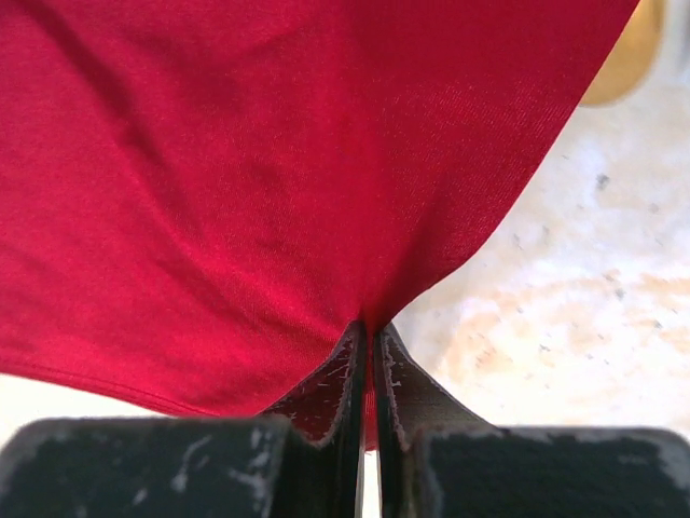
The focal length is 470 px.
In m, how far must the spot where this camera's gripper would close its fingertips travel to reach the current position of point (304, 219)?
0.050

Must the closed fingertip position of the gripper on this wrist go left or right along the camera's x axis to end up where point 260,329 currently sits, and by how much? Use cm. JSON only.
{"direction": "left", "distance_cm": 4.4}

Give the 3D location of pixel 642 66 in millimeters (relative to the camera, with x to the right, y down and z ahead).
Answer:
(83, -54, 123)

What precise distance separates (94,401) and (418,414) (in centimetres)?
21.6

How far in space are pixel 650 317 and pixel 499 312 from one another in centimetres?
7.0

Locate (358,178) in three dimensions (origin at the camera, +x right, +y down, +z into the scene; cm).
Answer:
(0.5, -2.8, 16.4)

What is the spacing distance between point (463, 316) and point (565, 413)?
0.092 m

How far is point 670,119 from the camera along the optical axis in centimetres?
15.0

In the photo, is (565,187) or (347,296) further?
(347,296)

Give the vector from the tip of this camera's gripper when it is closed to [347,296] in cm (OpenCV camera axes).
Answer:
(-0.7, -0.6, 4.2)

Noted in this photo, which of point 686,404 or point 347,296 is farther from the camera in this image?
point 686,404

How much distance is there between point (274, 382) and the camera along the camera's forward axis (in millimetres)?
218

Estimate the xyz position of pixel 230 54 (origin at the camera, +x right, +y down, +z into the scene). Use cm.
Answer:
(-3.5, -6.3, 14.6)

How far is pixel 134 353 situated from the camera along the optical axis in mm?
216

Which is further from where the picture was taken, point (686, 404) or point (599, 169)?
point (686, 404)

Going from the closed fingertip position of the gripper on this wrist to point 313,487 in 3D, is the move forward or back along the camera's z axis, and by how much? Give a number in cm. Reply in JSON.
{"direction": "back", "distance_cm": 10.1}

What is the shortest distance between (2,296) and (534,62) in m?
0.221

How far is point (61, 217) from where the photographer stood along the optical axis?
18.2 centimetres

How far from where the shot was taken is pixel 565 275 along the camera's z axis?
0.186m

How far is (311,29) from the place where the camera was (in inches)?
5.53

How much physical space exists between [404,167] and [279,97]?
47 millimetres

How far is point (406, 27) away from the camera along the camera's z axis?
0.137m

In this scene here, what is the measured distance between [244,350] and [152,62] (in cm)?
11.9

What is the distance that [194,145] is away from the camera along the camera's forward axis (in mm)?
162

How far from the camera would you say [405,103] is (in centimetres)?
14.7

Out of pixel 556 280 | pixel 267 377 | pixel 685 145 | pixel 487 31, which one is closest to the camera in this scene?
pixel 487 31

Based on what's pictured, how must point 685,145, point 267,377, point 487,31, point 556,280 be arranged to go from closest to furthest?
point 487,31 < point 685,145 < point 556,280 < point 267,377
